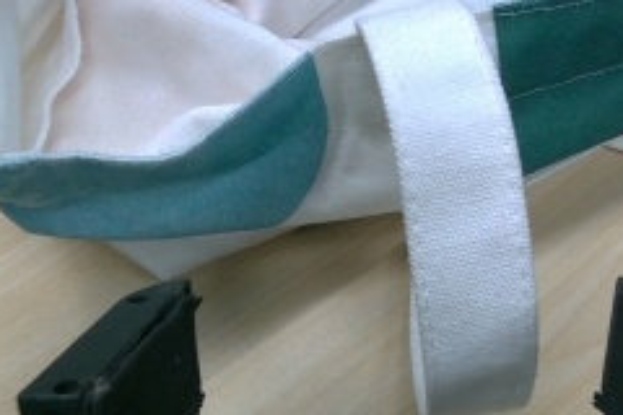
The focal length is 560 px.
Pushing the bag near (185, 107) from its right side in the image, would it travel toward the edge or the middle of the photo?
the edge
Suppose a toy car drives from the bag near (185, 107) straight to the photo's right side. Does it have to cross the middle of the photo?
yes
